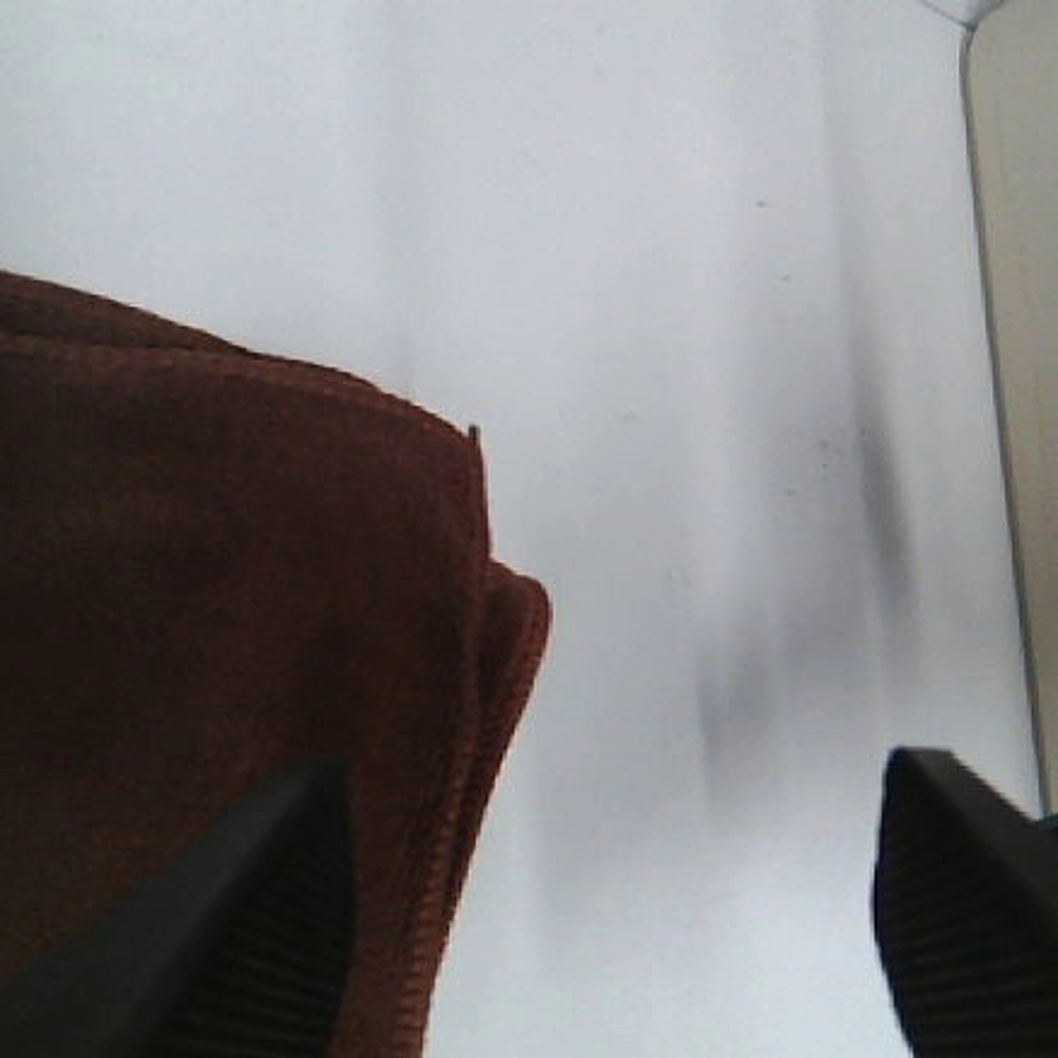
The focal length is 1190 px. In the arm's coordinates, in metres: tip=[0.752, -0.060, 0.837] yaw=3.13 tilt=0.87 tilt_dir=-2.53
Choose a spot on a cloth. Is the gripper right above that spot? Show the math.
Cloth: at (160, 561)
Where the gripper would land: (195, 768)
Offset right in the image ≈ -0.007 m
Offset up in the image ≈ 0.032 m
Image right, in the arm's axes = (cos(yaw), sin(yaw)) = (cos(3.13), sin(3.13)) = (-1.000, 0.012)
Image up, in the arm's axes = (-sin(yaw), cos(yaw)) = (-0.012, -1.000)
Move = offset right · image right + offset up · image up = -0.007 · (-1.000, 0.012) + 0.032 · (-0.012, -1.000) = (0.007, -0.032) m
New position = tip + move = (0.752, -0.060) + (0.007, -0.032) = (0.759, -0.092) m
Distance to move = √(0.007² + (-0.032)²) = 0.033 m
Lined up (within 0.02 m)? 0.033 ≥ 0.02, so no
